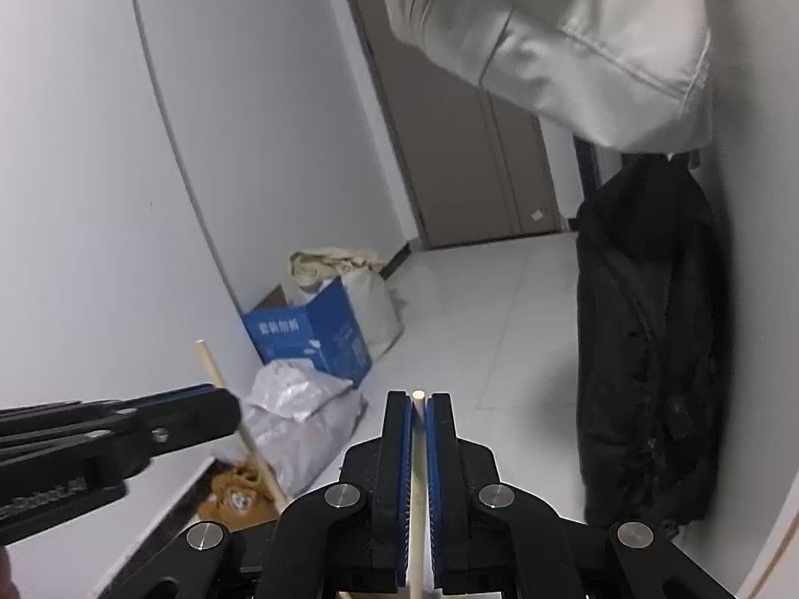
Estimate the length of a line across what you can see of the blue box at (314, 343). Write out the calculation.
Real size ~ 32.2 cm
Edges: (270, 361), (358, 327)
Size in the image = sqrt((358 - 270)**2 + (361 - 327)**2) = 94 px
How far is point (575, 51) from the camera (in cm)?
23.6
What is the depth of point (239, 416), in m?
0.161
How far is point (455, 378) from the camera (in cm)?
143.2
